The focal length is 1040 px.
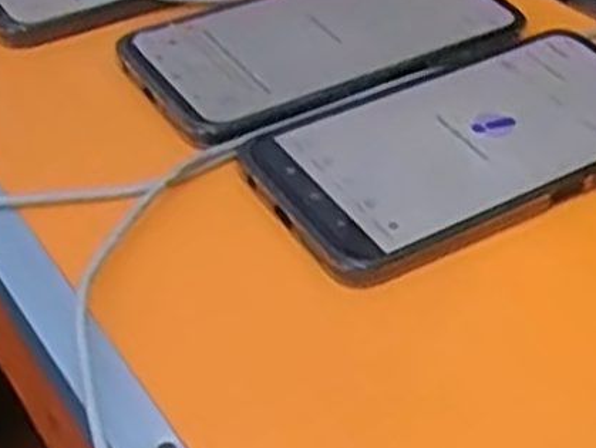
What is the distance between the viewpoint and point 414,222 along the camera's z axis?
1.175 ft

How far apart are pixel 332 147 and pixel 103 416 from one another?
140 mm

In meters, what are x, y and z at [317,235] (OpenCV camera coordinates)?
(0.007, 0.004, 0.359)

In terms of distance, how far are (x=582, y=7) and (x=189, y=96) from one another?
20.4cm

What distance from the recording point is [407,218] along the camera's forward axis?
0.359 metres

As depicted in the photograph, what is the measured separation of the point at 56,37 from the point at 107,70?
30 millimetres

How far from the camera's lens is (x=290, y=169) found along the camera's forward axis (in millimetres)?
376

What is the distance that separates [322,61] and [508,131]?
3.21 inches

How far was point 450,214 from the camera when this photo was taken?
36.1 cm

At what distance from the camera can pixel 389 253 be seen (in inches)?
13.77

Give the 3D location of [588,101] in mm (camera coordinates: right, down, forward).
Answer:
(114, -48, 411)

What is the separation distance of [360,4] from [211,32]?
0.069 meters

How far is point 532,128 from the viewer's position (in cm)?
39.7

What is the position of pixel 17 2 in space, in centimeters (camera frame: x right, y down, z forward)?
(-12.0, -9.5, 43.6)

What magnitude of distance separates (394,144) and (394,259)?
55mm

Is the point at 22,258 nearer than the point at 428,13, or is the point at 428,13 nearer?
the point at 22,258

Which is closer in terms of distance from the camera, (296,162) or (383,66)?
(296,162)

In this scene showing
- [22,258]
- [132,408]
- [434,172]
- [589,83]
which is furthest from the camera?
[589,83]

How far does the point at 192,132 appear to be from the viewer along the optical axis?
1.271 ft

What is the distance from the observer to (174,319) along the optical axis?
1.242 ft

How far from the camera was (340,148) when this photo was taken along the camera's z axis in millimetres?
385

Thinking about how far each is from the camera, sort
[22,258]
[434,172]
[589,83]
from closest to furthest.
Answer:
[22,258] → [434,172] → [589,83]

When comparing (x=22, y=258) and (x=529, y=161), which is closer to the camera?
(x=22, y=258)
